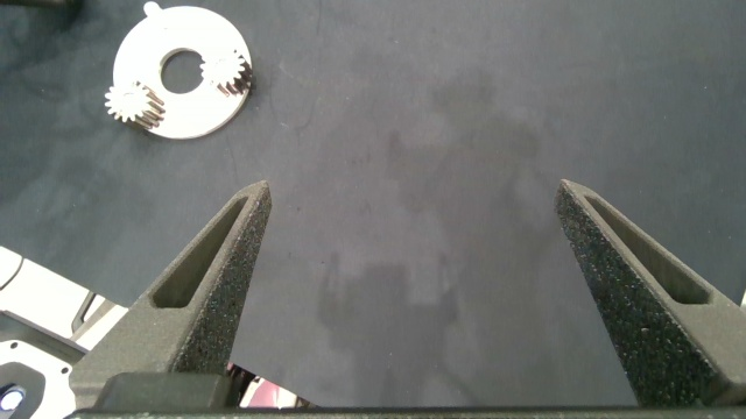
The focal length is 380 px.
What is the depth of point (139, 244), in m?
0.367
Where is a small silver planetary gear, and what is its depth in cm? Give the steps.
Location: (180, 115)
Opposite edges: (118, 50), (248, 94)
Size in the image = sqrt((248 - 118)^2 + (94 - 50)^2) = 137 px
True size ≈ 14.2 cm
Depth = focal length * true size / size in the image = 380 * 14.2 / 137 = 39.4 cm
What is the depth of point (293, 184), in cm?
37.2
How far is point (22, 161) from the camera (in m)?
0.377
